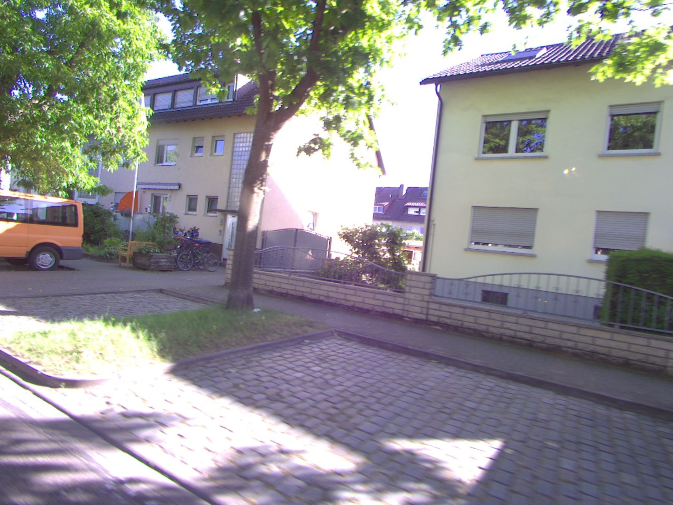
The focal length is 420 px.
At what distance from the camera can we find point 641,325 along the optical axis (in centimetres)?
677

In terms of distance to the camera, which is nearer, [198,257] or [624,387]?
[624,387]

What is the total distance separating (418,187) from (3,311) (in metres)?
58.8

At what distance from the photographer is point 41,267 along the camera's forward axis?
38.0ft

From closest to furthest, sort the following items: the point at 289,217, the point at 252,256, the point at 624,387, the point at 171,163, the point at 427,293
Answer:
the point at 624,387 < the point at 252,256 < the point at 427,293 < the point at 289,217 < the point at 171,163

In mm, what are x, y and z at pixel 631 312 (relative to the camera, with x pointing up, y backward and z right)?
(-976, -6831, 4989)

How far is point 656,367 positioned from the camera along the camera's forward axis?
6.48 metres

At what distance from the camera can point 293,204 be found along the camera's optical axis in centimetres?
1977

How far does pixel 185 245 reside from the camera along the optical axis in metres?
17.9

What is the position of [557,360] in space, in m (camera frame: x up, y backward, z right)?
(-1.75, -6.84, 3.73)

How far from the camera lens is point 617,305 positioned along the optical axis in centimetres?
698

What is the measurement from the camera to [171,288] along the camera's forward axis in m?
10.6

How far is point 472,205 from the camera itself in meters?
13.1

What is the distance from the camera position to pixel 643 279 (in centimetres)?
681

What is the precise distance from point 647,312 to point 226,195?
16629mm

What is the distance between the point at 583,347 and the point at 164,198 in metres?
20.7

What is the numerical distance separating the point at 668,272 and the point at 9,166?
56.5ft

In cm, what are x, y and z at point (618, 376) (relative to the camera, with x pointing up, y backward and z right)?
(-182, -618, 433)

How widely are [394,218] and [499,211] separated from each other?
45481mm

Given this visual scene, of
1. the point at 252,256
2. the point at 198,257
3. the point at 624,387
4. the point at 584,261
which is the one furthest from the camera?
the point at 198,257

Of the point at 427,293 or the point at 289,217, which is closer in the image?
the point at 427,293

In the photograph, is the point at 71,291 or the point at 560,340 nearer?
the point at 560,340

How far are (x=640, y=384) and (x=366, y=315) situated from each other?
506 cm
